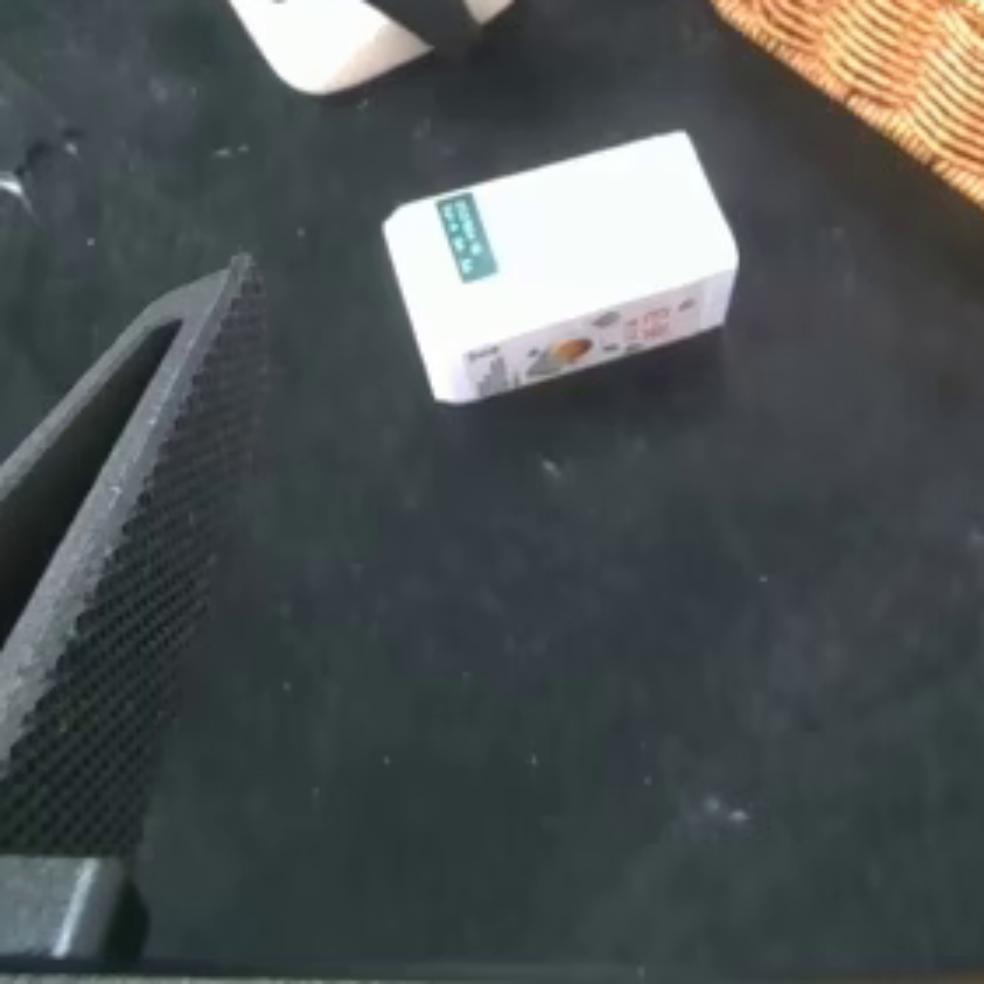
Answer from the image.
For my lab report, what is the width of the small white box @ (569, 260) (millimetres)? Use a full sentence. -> The width across the small white box @ (569, 260) works out to 52 millimetres.
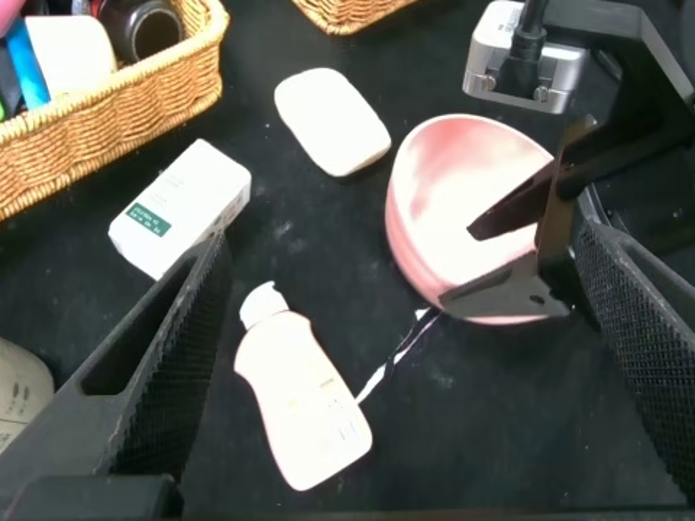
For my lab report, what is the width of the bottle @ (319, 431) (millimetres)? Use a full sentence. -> The width across the bottle @ (319, 431) works out to 46 millimetres.
